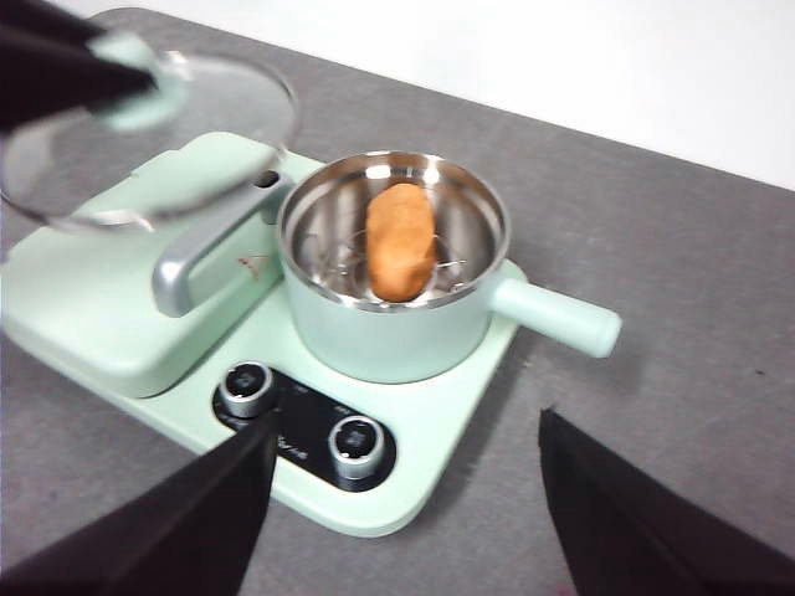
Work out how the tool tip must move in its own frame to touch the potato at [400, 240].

Left: 0.005 meters, down: 0.027 meters, forward: 0.255 meters.

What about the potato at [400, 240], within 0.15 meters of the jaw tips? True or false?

False.

